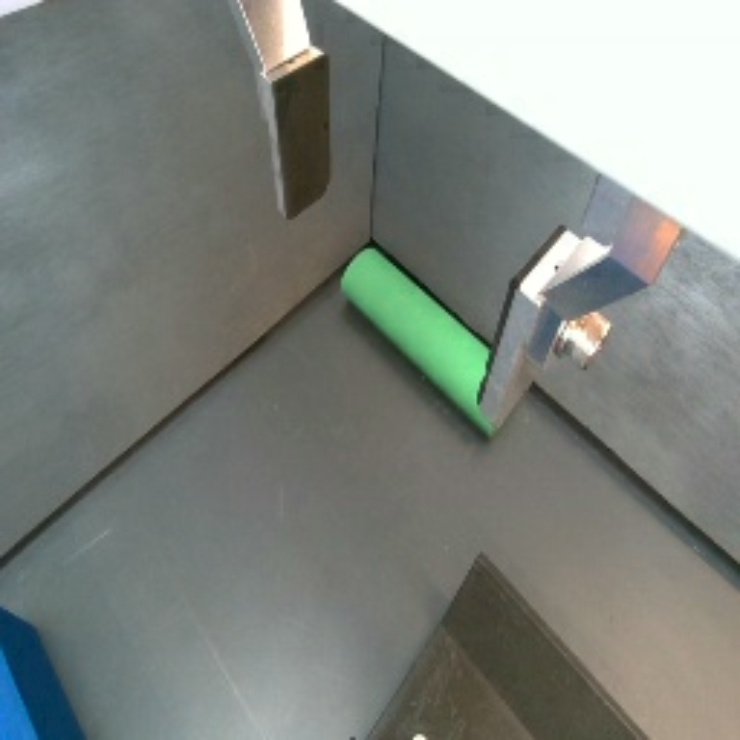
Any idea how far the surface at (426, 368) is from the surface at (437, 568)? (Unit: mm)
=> 108 millimeters
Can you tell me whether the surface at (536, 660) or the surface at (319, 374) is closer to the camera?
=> The surface at (536, 660)
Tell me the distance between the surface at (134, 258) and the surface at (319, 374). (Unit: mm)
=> 144 millimeters
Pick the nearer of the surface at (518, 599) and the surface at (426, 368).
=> The surface at (518, 599)
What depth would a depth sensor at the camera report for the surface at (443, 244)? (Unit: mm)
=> 376 millimeters
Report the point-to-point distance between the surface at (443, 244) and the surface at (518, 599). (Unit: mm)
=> 219 millimeters
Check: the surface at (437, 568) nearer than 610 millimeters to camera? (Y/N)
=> Y
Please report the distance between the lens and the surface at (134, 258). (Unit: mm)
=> 311 millimeters
